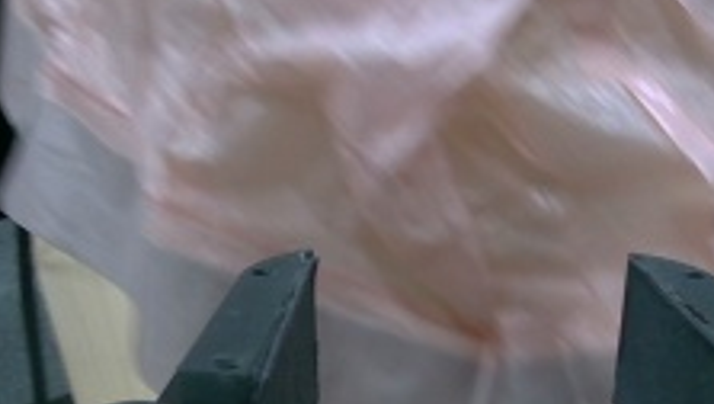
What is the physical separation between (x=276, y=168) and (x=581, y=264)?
69 millimetres

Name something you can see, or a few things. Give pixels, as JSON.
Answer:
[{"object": "blurred bag", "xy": [437, 117]}]

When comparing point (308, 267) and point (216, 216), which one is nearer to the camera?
point (308, 267)

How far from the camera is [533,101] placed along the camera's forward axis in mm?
144

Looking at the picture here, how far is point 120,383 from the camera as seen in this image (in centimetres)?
42.7

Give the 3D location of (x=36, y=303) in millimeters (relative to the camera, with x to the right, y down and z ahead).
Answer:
(-239, 77, 535)

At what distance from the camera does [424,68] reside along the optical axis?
0.462 ft

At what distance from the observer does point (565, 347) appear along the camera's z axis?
15.4cm

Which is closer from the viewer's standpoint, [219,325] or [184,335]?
[219,325]

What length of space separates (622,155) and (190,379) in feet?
0.352

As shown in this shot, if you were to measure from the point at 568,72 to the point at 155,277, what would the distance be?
0.100 m

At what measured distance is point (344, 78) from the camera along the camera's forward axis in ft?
0.473

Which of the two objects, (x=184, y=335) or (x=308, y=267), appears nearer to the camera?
(x=308, y=267)

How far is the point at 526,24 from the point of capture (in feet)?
0.468

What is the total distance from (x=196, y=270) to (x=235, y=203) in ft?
0.060

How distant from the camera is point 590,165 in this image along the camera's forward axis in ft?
0.480

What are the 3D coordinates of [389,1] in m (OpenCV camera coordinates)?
(0.007, -0.041, 0.146)

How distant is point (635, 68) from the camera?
5.78 inches
